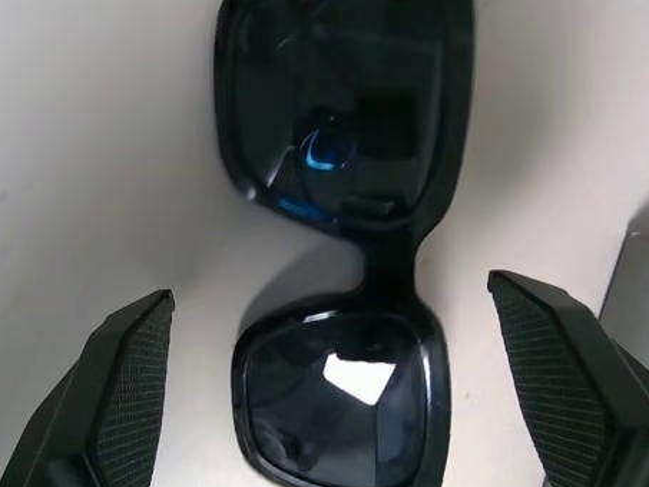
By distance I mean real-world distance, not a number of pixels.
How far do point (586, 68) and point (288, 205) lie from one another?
0.283 feet

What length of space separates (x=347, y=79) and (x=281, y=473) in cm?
10.6

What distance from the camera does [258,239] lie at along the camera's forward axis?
0.138 metres

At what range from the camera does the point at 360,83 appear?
5.05 inches

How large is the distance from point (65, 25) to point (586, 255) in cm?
14.9

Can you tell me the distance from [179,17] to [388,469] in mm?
127

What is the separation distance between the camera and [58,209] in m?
0.122

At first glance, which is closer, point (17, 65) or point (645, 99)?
point (17, 65)

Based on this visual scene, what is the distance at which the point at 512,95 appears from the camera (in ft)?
0.482

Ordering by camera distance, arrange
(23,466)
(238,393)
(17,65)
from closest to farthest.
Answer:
(23,466) < (17,65) < (238,393)

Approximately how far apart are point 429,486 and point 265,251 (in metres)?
0.084

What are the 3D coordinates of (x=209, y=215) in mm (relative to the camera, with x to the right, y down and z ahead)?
(-27, -7, 133)

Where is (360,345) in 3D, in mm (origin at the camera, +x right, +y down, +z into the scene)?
(9, 26, 145)

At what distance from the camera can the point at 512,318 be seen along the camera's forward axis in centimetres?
12.2

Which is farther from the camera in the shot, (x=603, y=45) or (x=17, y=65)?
(x=603, y=45)

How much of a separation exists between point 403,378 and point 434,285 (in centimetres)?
2.7

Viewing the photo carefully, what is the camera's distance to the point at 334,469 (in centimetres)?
15.6

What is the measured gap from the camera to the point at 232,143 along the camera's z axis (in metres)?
0.130

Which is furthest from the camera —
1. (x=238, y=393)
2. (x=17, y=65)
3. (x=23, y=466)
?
(x=238, y=393)

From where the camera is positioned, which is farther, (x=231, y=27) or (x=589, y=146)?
(x=589, y=146)

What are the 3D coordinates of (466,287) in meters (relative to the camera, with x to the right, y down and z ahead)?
(0.039, 0.012, 0.159)

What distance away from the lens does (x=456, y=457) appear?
177mm

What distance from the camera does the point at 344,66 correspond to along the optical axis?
0.416ft
